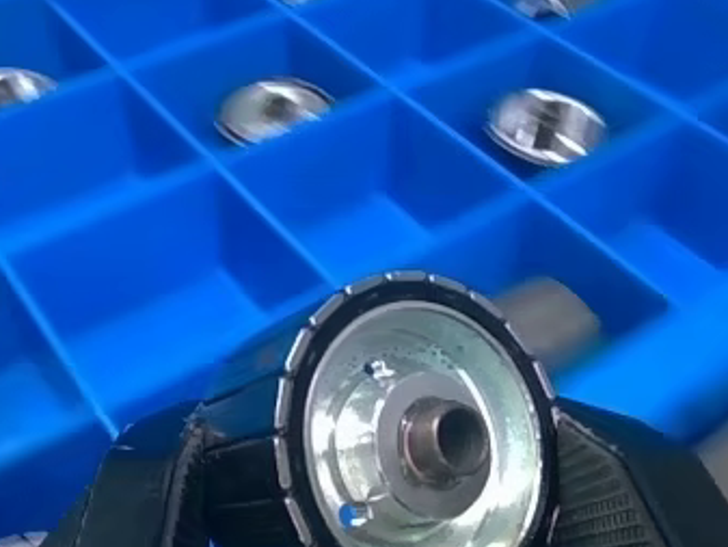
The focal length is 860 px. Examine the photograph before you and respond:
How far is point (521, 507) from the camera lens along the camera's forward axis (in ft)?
0.291

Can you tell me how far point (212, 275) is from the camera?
0.750ft

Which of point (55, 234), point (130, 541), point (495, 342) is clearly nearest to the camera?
point (130, 541)

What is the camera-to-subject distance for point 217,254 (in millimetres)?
226

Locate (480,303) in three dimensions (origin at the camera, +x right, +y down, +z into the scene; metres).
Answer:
(0.013, 0.004, 0.098)

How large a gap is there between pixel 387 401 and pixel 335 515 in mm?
14

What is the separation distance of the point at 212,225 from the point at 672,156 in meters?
0.123

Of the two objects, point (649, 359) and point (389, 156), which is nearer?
point (649, 359)

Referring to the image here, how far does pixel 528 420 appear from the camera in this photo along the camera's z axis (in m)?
0.093

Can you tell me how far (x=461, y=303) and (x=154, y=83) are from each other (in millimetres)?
176

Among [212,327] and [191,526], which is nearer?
[191,526]

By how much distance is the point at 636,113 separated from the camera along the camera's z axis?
0.248 meters

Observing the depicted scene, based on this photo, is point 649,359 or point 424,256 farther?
point 424,256

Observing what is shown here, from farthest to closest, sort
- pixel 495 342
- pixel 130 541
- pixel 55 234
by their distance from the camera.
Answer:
pixel 55 234 → pixel 495 342 → pixel 130 541

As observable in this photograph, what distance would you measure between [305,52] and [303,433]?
197 mm

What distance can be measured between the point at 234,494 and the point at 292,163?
0.154 m

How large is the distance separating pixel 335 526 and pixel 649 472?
2.9cm

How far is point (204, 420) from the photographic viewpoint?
3.65 inches

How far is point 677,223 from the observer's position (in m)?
0.241

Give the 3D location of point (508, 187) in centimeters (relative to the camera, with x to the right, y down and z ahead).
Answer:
(3.6, -2.2, 22.3)

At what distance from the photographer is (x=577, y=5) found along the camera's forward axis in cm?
28.6

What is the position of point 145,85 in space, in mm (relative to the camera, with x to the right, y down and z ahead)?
(-63, -54, 244)

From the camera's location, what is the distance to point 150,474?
0.075 m
